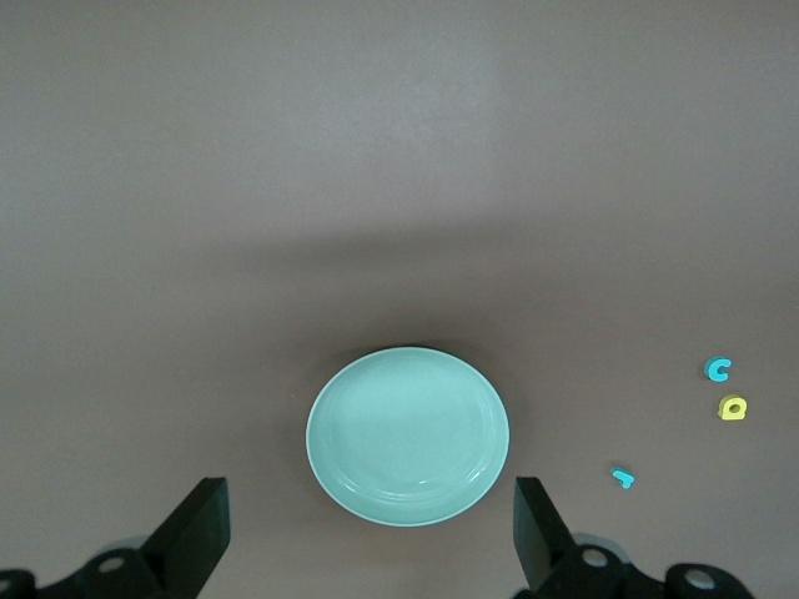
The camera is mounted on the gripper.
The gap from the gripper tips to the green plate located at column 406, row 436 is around 0.34 meters.
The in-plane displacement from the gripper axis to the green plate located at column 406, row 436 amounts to 0.01 meters to the right and 0.10 meters down.
